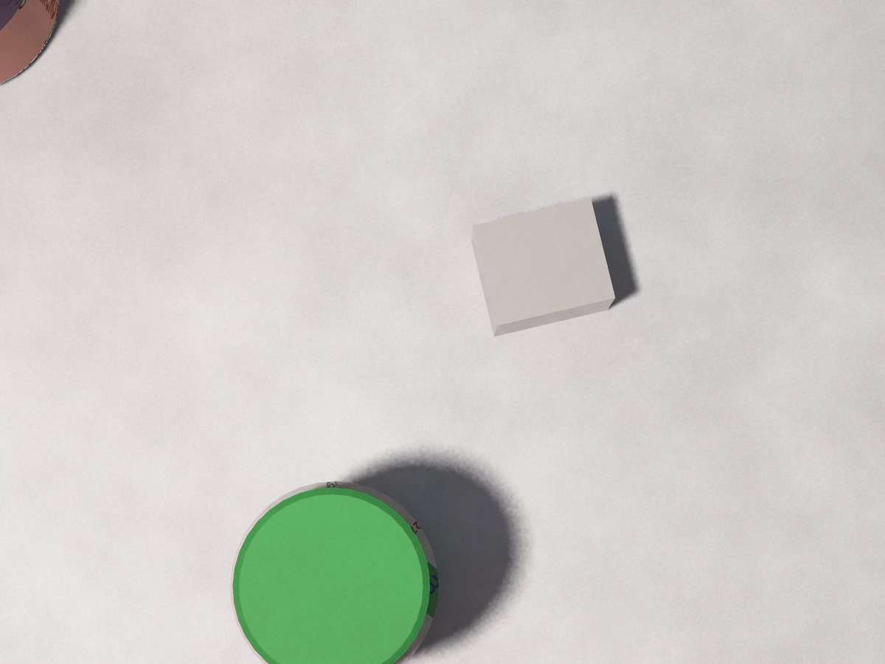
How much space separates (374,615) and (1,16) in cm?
22.2

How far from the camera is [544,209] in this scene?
70.5 cm

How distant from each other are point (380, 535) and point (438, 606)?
111mm

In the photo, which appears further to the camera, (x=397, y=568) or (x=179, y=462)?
(x=179, y=462)

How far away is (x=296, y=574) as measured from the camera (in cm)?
62.0

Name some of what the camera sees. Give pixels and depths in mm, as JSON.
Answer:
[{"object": "block", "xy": [542, 267], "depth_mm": 703}]

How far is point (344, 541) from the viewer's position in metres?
0.621

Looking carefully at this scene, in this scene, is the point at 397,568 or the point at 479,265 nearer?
the point at 397,568

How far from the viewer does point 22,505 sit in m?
0.729

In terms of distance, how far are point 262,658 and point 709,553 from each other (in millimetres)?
169

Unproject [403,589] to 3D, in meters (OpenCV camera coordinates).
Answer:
(-0.011, 0.073, 0.620)

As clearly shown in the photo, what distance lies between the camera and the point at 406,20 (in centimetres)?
74.7

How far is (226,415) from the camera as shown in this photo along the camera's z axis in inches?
28.84

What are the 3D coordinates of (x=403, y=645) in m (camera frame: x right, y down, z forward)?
(-0.011, 0.088, 0.618)

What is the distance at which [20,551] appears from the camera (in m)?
0.728

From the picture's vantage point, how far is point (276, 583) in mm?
620

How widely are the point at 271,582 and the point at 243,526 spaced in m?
0.111
